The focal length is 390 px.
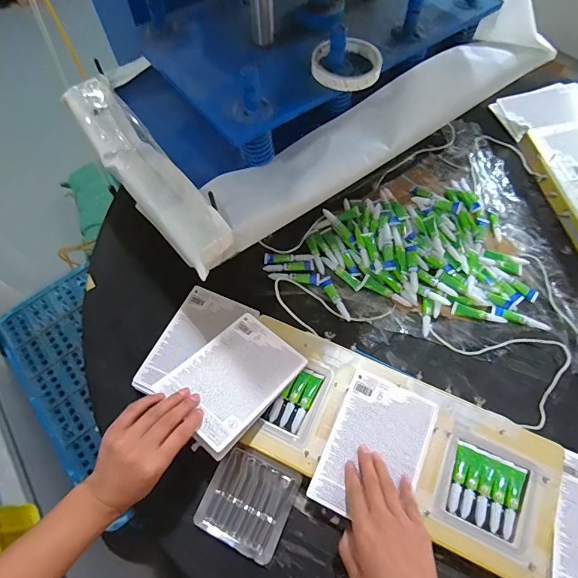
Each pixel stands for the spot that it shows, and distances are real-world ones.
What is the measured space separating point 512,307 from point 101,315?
0.641m

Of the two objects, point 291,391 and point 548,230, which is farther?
point 548,230

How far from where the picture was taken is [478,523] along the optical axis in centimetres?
45.0

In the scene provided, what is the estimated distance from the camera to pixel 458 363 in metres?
0.571

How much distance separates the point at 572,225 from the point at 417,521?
55.0 cm

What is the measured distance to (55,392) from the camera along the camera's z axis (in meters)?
0.873

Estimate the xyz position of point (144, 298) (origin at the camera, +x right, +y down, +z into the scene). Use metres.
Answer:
(-0.231, 0.015, 0.615)

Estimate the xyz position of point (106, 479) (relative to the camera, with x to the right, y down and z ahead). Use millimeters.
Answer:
(-183, 190, 386)

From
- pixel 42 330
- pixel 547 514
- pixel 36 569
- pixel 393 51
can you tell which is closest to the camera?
pixel 36 569

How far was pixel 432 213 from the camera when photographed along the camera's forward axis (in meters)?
0.655

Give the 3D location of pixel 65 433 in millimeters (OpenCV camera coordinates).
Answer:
(-491, 316, 847)

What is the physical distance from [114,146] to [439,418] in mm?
578

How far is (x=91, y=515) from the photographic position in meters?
0.380

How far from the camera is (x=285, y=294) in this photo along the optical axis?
2.000 ft

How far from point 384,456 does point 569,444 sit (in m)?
0.263

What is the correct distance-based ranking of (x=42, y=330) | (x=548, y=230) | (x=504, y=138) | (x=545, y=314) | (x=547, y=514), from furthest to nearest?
(x=42, y=330) > (x=504, y=138) > (x=548, y=230) > (x=545, y=314) > (x=547, y=514)

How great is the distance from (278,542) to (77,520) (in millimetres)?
229

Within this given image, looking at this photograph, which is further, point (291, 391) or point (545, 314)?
point (545, 314)

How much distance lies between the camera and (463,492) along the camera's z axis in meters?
0.465

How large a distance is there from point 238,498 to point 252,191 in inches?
15.37

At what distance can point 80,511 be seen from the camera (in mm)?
377

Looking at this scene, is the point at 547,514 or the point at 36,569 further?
the point at 547,514

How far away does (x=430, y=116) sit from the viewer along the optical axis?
0.572 metres
